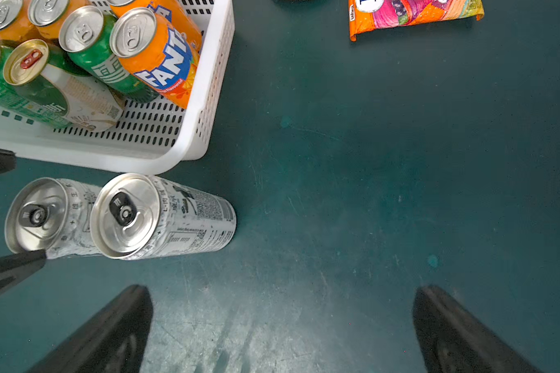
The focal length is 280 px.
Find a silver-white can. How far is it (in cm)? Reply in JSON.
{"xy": [152, 217], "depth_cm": 19.0}
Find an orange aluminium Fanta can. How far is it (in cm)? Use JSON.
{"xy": [152, 50], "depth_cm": 27.3}
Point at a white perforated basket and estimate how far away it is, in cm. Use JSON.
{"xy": [158, 135], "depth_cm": 37.8}
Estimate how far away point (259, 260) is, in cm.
30.9
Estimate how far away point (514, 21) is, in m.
0.332
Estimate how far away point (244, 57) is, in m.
0.394
